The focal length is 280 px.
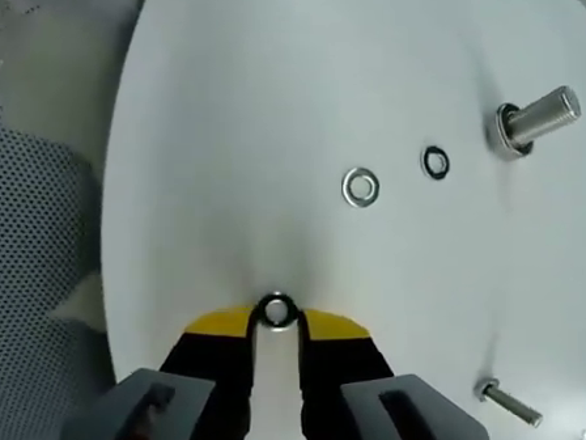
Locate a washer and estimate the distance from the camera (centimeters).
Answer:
[277, 312], 12.9 centimeters

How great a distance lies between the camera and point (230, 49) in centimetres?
13.5

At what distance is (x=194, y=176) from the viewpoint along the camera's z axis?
0.130 metres

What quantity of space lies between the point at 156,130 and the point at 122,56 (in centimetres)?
8.0

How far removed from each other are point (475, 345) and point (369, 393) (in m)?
0.124

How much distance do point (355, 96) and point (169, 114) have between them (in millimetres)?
102

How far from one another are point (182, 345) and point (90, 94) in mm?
161

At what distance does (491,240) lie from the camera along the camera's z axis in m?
0.138

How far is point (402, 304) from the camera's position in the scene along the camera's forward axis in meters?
0.133

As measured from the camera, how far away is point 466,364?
133mm

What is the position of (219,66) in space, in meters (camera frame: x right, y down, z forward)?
(-0.040, -0.086, 0.134)

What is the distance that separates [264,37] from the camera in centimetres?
13.6

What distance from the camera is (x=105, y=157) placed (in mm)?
135

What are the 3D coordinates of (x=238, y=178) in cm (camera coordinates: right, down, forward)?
(-2.6, -2.0, 13.1)

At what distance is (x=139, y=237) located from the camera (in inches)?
4.99
